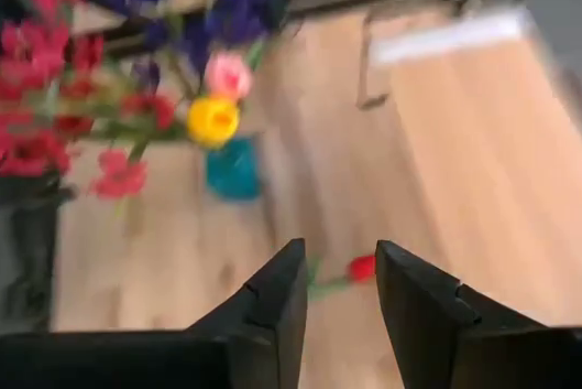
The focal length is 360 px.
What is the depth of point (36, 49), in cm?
21.6
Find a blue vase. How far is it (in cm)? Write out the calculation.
Location: (231, 161)
Opposite edges: (206, 169), (256, 169)
Span in pixels = 256 - 206 = 50 px
Actual span ≈ 6.7 cm
Depth = focal length * actual span / span in pixels = 360 * 6.7 / 50 = 48.2 cm
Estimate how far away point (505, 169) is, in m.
0.38
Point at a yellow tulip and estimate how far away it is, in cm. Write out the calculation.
Location: (213, 111)
Opposite edges: (187, 122), (238, 122)
Span in pixels = 238 - 187 = 51 px
Actual span ≈ 3.5 cm
Depth = focal length * actual span / span in pixels = 360 * 3.5 / 51 = 24.7 cm
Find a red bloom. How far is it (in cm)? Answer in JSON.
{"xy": [121, 183], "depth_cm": 23.2}
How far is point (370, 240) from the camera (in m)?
0.51
